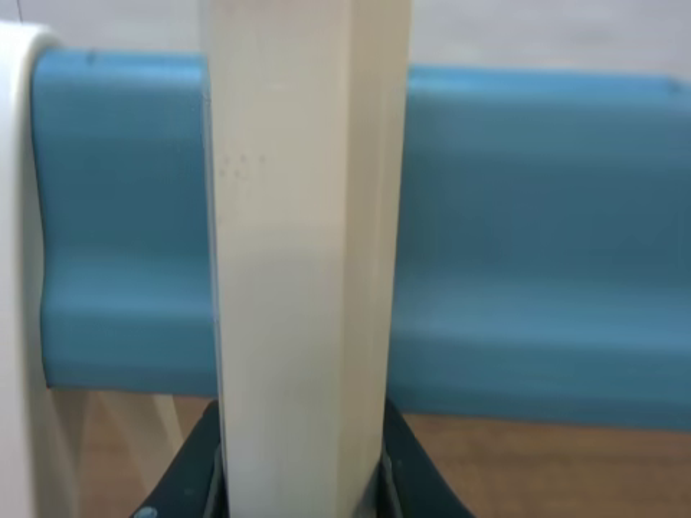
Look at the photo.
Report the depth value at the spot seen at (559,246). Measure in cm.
8.9 cm
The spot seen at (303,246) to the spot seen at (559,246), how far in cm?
5.3 cm
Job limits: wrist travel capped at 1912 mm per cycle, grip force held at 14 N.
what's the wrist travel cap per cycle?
1912 mm
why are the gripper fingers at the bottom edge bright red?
They aren't red, the gripper fingers are black.
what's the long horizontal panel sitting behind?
It's behind the off-white vertical piece that the gripper is at.
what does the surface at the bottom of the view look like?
It's a brown, wood-look surface, a bit out of focus.
